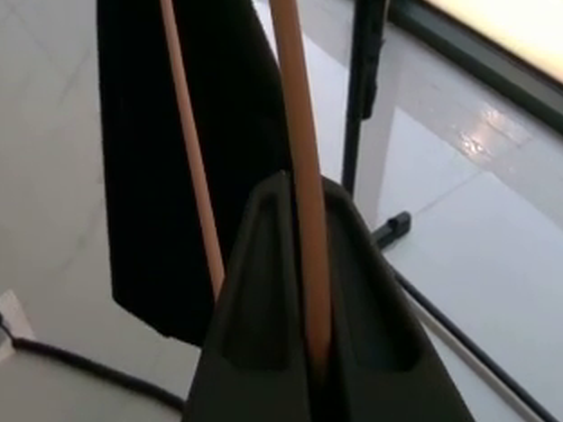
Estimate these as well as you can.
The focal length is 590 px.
Q: If you measured from the camera, would point <448, 339> or point <497, 100> be closer? Tell me briefly.
A: point <448, 339>
Q: What is the true 3D distance from point <448, 339> to point <482, 193> in millimetres? Answer in a sentence.
A: My estimate is 279 millimetres.
Q: how far away is point <482, 193> from the camera in this shot
I need it in millimetres. Answer in a sentence.
A: It's roughly 1062 millimetres from the lens.
